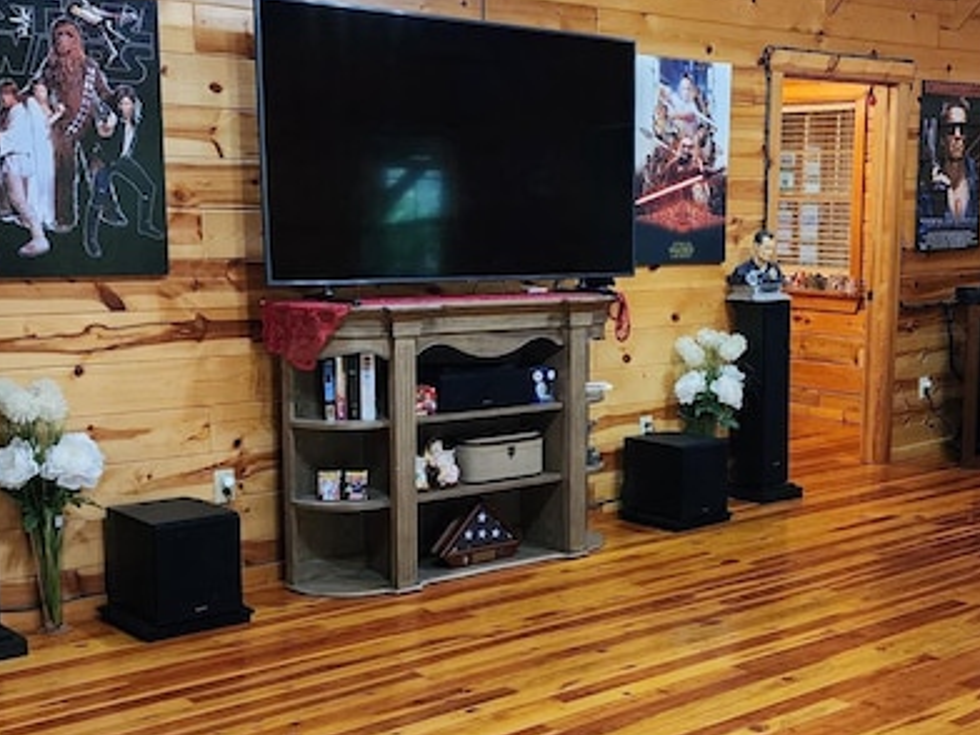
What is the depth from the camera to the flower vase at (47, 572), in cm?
430.9
